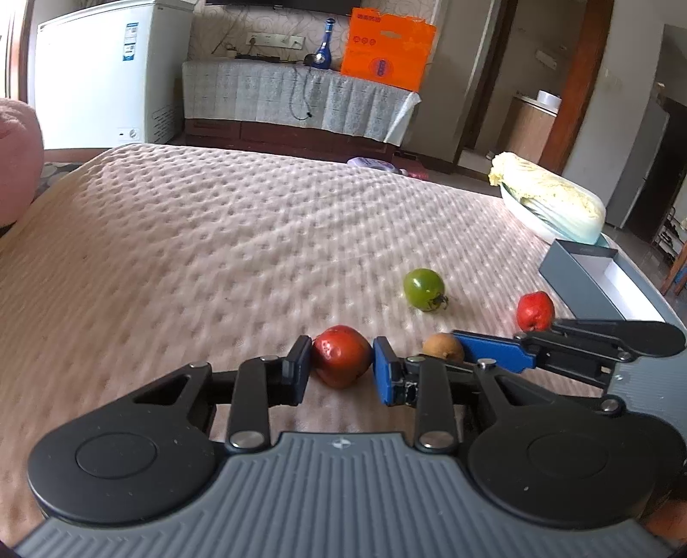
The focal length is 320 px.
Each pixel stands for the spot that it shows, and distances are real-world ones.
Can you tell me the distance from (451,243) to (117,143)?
171.0 centimetres

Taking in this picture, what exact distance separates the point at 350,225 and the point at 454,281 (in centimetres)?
10.7

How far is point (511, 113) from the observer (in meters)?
2.889

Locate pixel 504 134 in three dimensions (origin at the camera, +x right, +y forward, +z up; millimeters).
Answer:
(1812, 3037, 1515)

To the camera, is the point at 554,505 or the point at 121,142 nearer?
the point at 554,505

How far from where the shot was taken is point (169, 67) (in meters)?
1.277

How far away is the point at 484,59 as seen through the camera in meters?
1.615

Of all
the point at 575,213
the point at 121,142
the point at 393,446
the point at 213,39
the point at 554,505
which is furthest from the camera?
the point at 213,39

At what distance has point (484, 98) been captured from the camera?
284.7cm

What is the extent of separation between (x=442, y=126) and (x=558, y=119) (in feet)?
3.944

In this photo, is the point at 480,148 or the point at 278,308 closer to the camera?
the point at 278,308

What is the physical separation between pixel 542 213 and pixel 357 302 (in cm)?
35.8

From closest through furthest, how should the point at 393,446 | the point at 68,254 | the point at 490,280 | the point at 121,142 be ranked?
the point at 393,446, the point at 68,254, the point at 490,280, the point at 121,142

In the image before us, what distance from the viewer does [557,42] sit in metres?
2.300

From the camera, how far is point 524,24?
88.16 inches

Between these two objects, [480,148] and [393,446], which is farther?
[480,148]

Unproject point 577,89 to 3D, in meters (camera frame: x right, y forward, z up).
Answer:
(1.891, 1.747, 1.449)

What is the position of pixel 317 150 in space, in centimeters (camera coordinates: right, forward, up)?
(-13.7, 162.1, 63.2)

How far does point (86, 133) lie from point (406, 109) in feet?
5.635

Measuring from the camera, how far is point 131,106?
1163mm

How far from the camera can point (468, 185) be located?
2.128m

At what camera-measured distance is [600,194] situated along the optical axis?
2274 mm

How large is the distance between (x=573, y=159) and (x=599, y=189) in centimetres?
54.4
